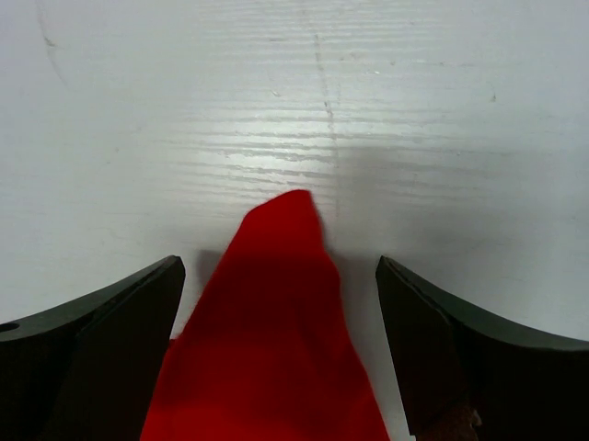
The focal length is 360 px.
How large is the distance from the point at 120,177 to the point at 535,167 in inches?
6.80

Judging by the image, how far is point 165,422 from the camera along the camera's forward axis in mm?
165

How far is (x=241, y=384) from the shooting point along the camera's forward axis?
160mm

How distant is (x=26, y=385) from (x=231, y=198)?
103 millimetres

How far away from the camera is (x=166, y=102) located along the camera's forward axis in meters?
0.154

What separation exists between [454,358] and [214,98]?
0.129 metres

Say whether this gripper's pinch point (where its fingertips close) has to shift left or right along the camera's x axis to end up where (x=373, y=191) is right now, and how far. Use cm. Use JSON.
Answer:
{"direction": "right", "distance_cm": 3.8}

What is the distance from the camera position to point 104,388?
0.291ft

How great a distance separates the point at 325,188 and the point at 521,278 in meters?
0.087

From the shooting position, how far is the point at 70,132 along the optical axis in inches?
6.38

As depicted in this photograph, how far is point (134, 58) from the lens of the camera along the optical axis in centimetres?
15.3

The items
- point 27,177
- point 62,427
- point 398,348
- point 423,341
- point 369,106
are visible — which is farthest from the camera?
point 27,177

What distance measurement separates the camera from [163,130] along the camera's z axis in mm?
156

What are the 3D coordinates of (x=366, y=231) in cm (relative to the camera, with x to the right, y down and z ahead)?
(3.0, 0.2, 14.9)

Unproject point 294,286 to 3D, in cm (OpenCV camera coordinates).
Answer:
(0.0, 2.5, 15.1)

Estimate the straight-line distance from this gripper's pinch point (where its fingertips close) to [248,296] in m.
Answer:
0.020

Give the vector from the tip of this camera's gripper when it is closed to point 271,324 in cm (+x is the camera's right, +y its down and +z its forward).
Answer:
(-0.3, 2.6, 0.5)

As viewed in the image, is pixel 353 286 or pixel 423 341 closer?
pixel 423 341

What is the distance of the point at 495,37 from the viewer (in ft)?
0.438

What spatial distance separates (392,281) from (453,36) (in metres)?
0.096

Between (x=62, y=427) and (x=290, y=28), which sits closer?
(x=62, y=427)

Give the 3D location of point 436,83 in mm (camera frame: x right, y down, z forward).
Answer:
(55, -55, 138)

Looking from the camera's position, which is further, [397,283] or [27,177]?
[27,177]

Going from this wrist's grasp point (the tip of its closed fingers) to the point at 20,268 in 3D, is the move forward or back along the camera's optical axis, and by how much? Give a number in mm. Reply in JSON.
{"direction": "forward", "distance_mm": 26}

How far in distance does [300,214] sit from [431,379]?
0.257 feet

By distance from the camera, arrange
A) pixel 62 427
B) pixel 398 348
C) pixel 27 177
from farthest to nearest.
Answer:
1. pixel 27 177
2. pixel 398 348
3. pixel 62 427

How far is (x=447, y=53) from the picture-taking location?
0.447 feet
